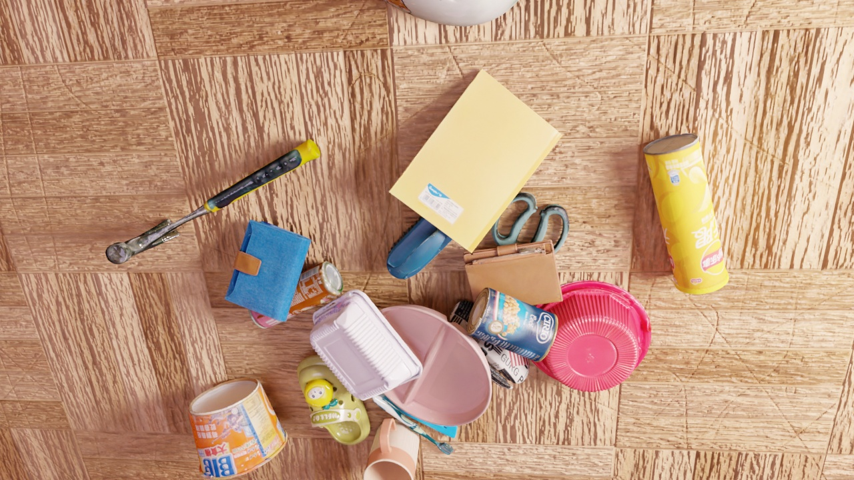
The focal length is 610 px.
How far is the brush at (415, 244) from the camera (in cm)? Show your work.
Edges: (391, 274), (437, 228)
Actual span across the line of sight ≈ 9.5 cm
Span in pixels = √((437 - 391)² + (274 - 228)²) = 65 px
Distance from the camera = focal length × actual span / span in pixels = 610 × 9.5 / 65 = 89.2 cm
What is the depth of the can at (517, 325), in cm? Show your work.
Edges: (471, 308), (554, 340)
Actual span across the line of sight ≈ 12.7 cm
Span in pixels = √((554 - 471)² + (340 - 308)²) = 89 px
Distance from the camera = focal length × actual span / span in pixels = 610 × 12.7 / 89 = 87.0 cm
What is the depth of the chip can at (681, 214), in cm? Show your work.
Edges: (668, 135), (706, 293)
Actual span across the line of sight ≈ 22.1 cm
Span in pixels = √((706 - 668)² + (293 - 135)²) = 163 px
Distance from the camera = focal length × actual span / span in pixels = 610 × 22.1 / 163 = 82.7 cm
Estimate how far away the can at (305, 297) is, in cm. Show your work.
Edges: (251, 319), (340, 274)
Actual span across the line of sight ≈ 15.5 cm
Span in pixels = √((340 - 251)² + (319 - 274)²) = 100 px
Distance from the camera = focal length × actual span / span in pixels = 610 × 15.5 / 100 = 94.5 cm
